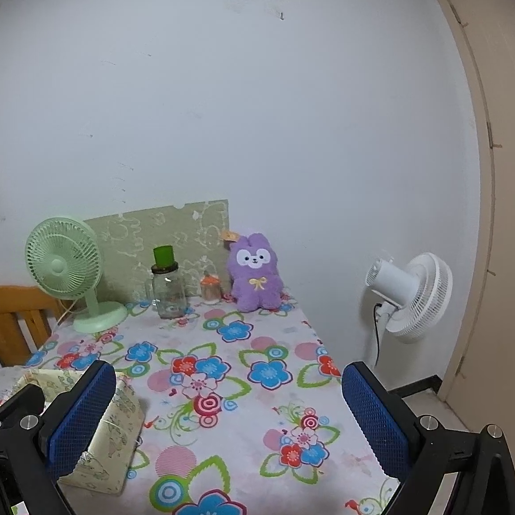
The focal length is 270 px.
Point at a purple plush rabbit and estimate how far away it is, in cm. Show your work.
Location: (257, 279)
Opposite edges: (231, 276), (276, 269)
Size in pixels = sqrt((276 - 231)^2 + (276 - 269)^2) = 46 px
Real size: about 12.4 cm
Depth = focal length * real size / size in pixels = 270 * 12.4 / 46 = 72.8 cm
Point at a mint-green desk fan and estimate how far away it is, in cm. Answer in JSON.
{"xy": [66, 269], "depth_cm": 57.0}
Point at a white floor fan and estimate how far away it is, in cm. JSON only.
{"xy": [413, 294], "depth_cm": 67.3}
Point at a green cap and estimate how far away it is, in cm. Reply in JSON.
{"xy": [163, 257], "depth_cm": 68.1}
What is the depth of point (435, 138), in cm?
69.2
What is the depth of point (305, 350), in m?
0.533
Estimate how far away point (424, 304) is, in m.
0.609
